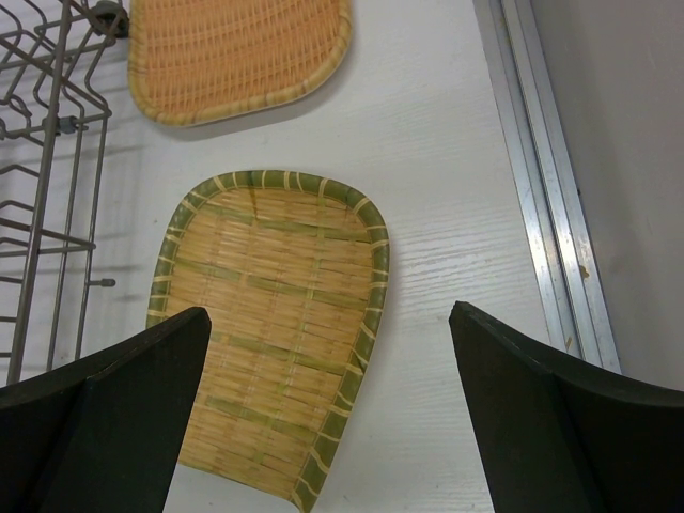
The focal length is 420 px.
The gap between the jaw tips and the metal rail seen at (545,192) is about 0.22 m.
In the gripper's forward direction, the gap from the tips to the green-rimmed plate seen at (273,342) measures 0.06 m.
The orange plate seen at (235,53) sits 0.30 m from the gripper's fingertips.
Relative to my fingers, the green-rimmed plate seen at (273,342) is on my left.
